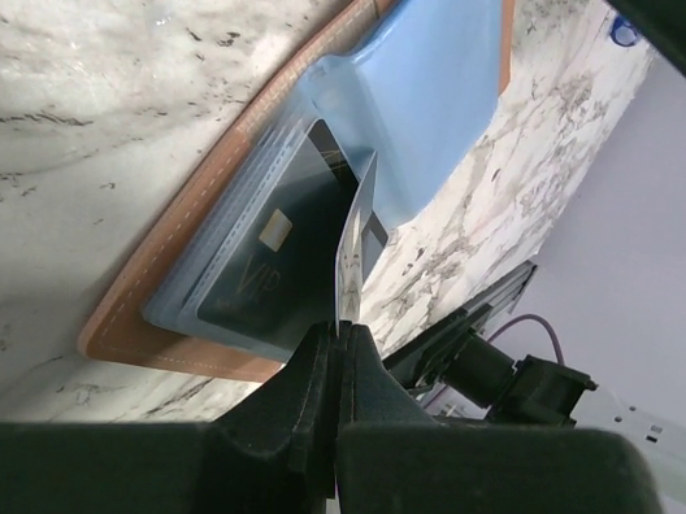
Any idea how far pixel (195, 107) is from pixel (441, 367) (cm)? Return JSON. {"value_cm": 44.7}
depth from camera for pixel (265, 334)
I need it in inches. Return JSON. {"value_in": 5.7}
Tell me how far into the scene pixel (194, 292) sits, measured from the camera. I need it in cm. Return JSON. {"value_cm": 11.3}
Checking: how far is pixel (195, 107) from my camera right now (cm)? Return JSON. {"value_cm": 10.3}
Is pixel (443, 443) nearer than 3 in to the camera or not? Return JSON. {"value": true}
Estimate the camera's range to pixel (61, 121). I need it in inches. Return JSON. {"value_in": 3.3}
